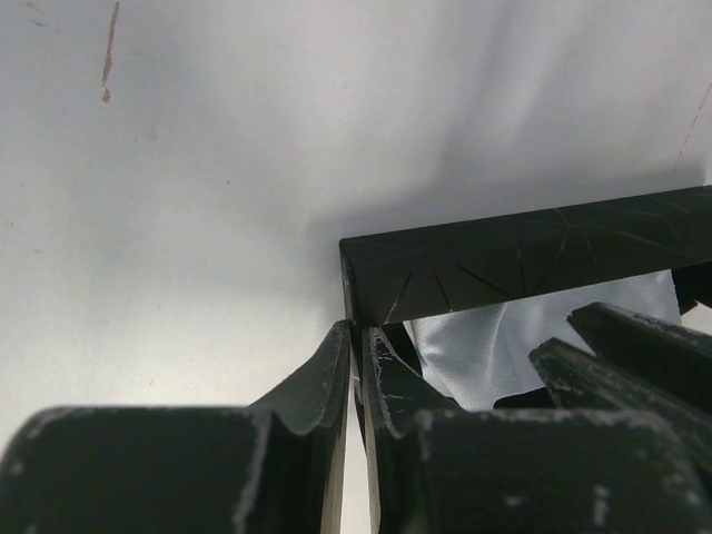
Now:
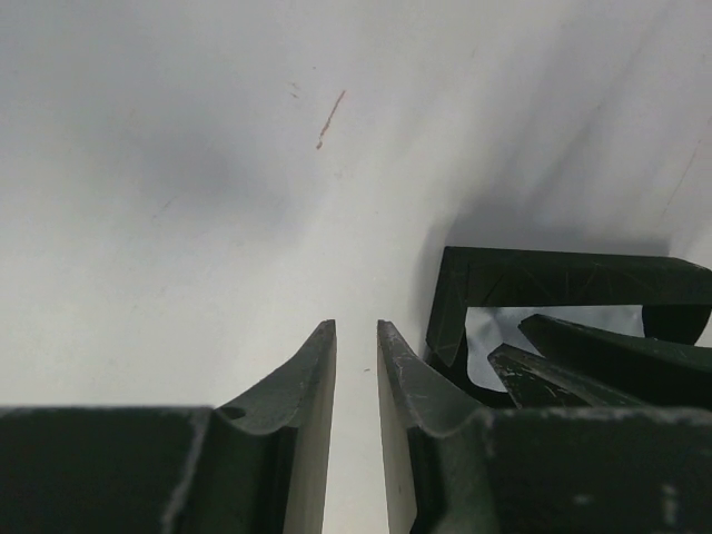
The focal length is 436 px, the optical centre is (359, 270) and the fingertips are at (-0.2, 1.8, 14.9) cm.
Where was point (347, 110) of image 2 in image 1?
[134, 36]
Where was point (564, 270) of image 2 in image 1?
[514, 248]
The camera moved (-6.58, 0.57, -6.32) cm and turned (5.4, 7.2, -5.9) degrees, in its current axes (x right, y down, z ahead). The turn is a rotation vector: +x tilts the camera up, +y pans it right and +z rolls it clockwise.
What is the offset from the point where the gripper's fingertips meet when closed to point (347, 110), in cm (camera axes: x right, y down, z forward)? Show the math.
Match in image 1: (134, 36)
Lens distortion: small
With the camera's turn undone = (134, 36) rotated by (-5.4, -7.2, 5.9) degrees = (98, 47)
Shift in x = 98 - 347 = -249 px
Pixels from centre = 98 - 359 = -261 px
Depth = (focal length * move right - pixels from centre * move ahead) / shift = (436 * (-6.58) - (-261) * (-6.32)) / (-249) = (-2868.88 - 1649.52) / (-249) = -4518.4 / (-249) = 18.1 cm
Right of the camera = (x - centre x) * depth / focal length = (347 - 359) * 18.1 / 436 = -0.5 cm
Down from the camera = (y - centre y) * depth / focal length = (110 - 270) * 18.1 / 436 = -6.6 cm
From the fingertips = (right, down, depth) - fingertips = (-0.5, -6.6, 18.1) - (-0.2, 1.8, 14.9) = (-0.3, -8.4, 3.2) cm
Between the fingers? no
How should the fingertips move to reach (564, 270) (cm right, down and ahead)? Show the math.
Match in image 1: (514, 248)
Lens distortion: small
With the camera's turn undone = (514, 248) rotated by (-5.4, -7.2, 5.9) degrees = (454, 302)
Shift in x = 454 - 564 = -110 px
Pixels from centre = 454 - 359 = 95 px
Depth = (focal length * move right - pixels from centre * move ahead) / shift = (436 * (-6.58) - 95 * (-6.32)) / (-110) = (-2868.88 - (-600.4)) / (-110) = -2268.48 / (-110) = 20.6 cm
Right of the camera = (x - centre x) * depth / focal length = (564 - 359) * 20.6 / 436 = 9.7 cm
Down from the camera = (y - centre y) * depth / focal length = (270 - 270) * 20.6 / 436 = 0.0 cm
From the fingertips = (right, down, depth) - fingertips = (9.7, 0.0, 20.6) - (-0.2, 1.8, 14.9) = (9.9, -1.8, 5.7) cm
Between the fingers? no
